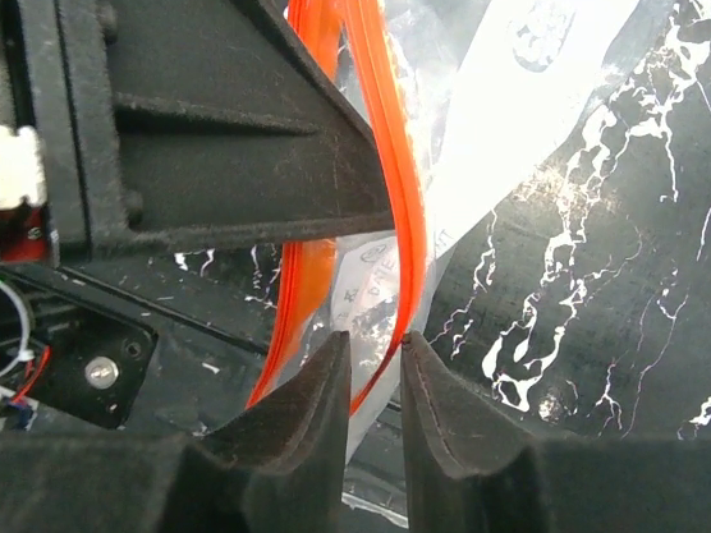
Which one's further back, the point at [76, 64] or the point at [444, 387]? point at [444, 387]
Are the camera and the point at [129, 147] separated by more than 20 cm? Reply YES or NO. NO.
which is deeper the point at [202, 188] or the point at [533, 408] point at [533, 408]
